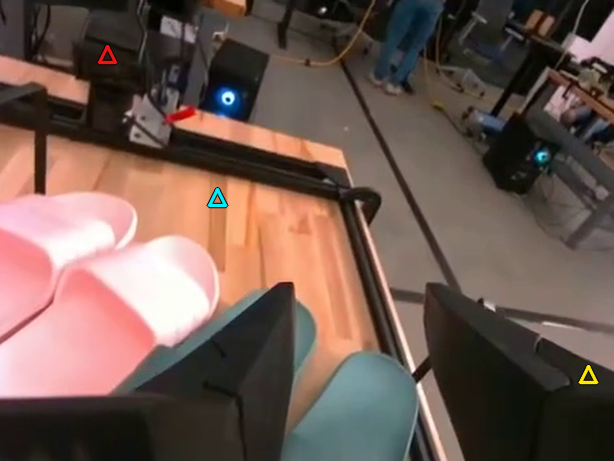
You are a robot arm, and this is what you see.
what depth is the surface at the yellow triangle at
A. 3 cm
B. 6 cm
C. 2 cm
B
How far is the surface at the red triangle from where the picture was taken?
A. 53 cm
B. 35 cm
A
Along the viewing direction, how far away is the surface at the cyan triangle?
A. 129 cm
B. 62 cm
B
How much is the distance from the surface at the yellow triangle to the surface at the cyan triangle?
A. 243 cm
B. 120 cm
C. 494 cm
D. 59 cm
D
